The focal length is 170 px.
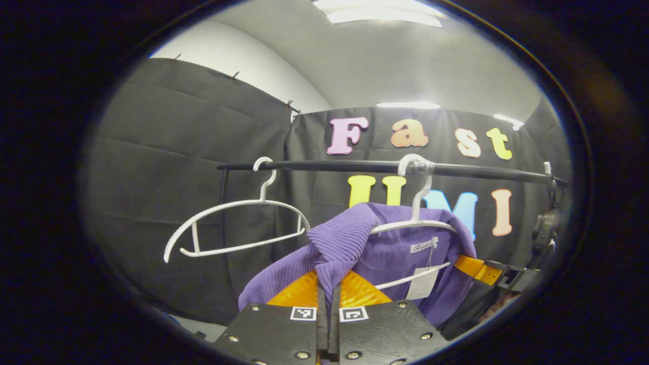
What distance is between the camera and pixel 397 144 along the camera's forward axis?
91.0 cm

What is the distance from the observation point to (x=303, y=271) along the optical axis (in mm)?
137

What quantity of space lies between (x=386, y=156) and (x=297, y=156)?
61.2 cm

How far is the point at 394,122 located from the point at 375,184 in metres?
0.50

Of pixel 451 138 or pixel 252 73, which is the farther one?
pixel 252 73

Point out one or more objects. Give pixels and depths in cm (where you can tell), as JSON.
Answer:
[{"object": "purple sweater", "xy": [375, 253], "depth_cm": 17.2}, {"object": "hanger", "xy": [415, 221]}]

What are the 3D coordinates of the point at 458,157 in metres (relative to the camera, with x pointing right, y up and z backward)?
(0.824, 0.189, -0.726)

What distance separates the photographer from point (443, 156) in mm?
770

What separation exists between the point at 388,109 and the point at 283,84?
125.7 centimetres

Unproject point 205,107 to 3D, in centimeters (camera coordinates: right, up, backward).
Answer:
(-76.1, 56.0, -70.7)

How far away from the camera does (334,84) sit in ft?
6.59

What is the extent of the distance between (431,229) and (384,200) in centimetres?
67.4

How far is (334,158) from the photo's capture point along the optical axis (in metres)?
1.06

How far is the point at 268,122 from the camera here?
114.4cm

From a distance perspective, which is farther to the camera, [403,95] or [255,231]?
[403,95]

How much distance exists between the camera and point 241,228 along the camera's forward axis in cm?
89.1

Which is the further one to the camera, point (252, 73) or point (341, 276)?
point (252, 73)

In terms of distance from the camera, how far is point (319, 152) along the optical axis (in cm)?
110.4
